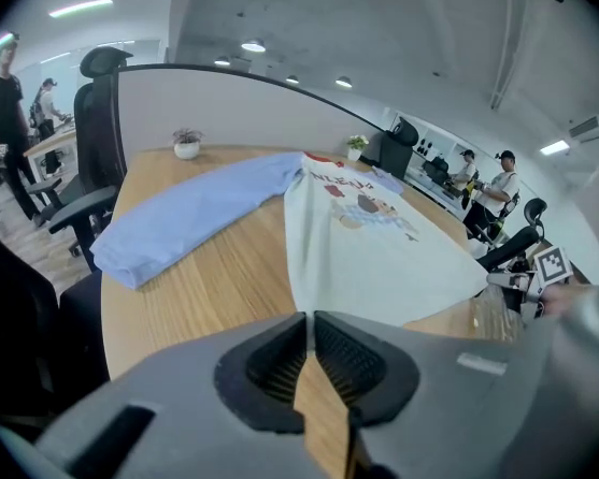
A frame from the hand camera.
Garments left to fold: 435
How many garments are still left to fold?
435 garments

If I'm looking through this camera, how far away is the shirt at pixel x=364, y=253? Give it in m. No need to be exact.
Close to 0.24 m.

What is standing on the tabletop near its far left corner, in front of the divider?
A small potted plant

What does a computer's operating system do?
It manages the computer's hardware and lets other programs run.

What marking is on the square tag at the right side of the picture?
A black-and-white blocky code pattern

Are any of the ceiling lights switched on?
Yes, they are on

